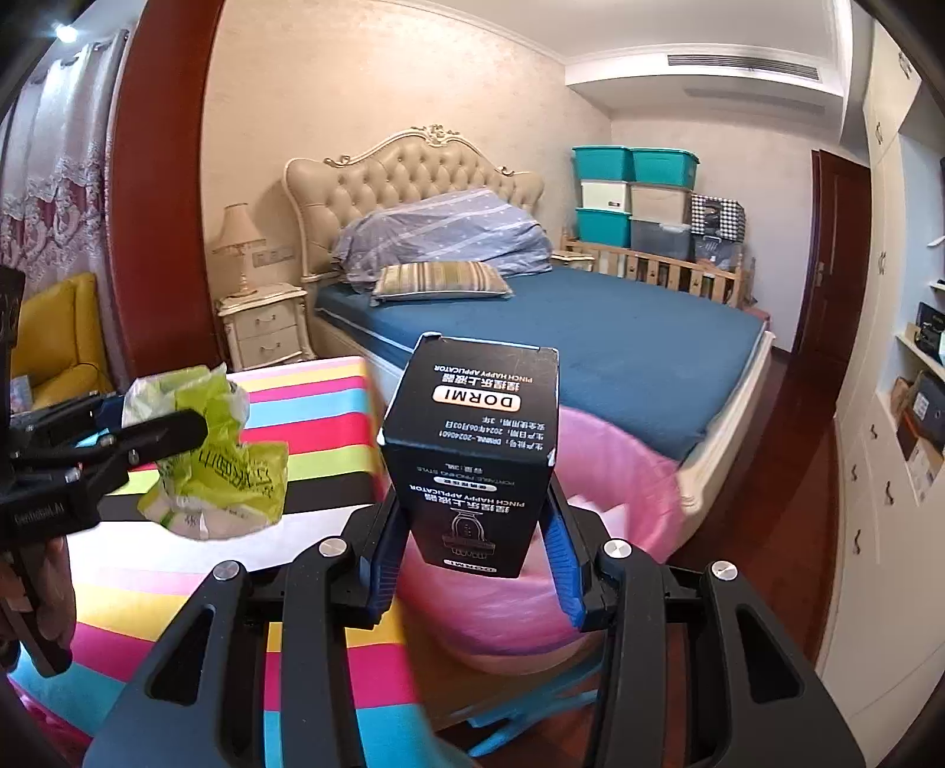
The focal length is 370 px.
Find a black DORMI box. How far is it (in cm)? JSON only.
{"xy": [467, 438], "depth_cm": 8.2}
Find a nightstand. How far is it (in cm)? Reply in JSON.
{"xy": [267, 331], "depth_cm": 158.7}
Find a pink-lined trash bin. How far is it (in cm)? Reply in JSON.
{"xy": [500, 625], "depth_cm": 21.1}
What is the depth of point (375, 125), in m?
1.82
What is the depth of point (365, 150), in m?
1.86
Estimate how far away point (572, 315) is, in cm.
127.8
